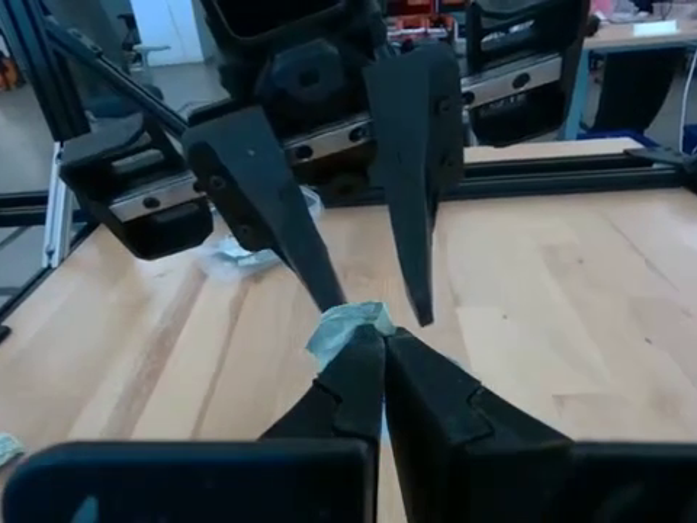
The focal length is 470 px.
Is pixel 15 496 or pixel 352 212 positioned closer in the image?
pixel 15 496

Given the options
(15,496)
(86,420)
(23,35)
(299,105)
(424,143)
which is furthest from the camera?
(23,35)

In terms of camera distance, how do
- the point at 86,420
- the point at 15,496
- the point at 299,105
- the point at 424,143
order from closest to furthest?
1. the point at 15,496
2. the point at 424,143
3. the point at 299,105
4. the point at 86,420

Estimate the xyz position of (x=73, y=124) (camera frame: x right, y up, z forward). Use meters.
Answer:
(-0.321, 0.160, 0.536)

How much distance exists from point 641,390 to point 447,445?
31.5 cm

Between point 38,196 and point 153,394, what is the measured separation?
0.451 meters

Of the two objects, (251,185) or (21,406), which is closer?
(251,185)

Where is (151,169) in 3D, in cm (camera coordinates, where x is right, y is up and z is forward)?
(-7.5, 3.5, 17.7)

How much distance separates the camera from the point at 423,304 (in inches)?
4.97

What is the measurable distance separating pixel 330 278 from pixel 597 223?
0.459 metres

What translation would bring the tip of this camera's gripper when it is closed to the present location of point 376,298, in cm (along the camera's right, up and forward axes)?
(1.8, -1.4, 30.9)

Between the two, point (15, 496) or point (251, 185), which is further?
point (251, 185)

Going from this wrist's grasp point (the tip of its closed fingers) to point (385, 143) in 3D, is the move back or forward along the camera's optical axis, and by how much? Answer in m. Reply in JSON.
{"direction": "forward", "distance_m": 0.035}

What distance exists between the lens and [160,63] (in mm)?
4643

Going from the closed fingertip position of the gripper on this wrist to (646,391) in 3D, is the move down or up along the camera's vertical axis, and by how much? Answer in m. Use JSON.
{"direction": "down", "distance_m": 0.066}

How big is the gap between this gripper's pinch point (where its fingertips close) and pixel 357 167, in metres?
0.096

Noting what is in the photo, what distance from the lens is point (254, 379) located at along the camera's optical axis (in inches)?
13.54

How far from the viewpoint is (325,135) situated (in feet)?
0.552

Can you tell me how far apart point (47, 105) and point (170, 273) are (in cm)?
25.2

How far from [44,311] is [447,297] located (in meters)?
0.378

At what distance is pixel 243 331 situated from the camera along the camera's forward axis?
0.392 metres

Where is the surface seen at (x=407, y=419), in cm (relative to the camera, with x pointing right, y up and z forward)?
(1.0, -2.8, 8.2)

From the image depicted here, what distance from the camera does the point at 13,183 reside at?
2.714m

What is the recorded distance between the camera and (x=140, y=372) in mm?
358

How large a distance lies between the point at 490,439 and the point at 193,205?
16.6cm

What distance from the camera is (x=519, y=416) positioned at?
6.5 centimetres

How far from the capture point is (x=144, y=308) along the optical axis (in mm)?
431
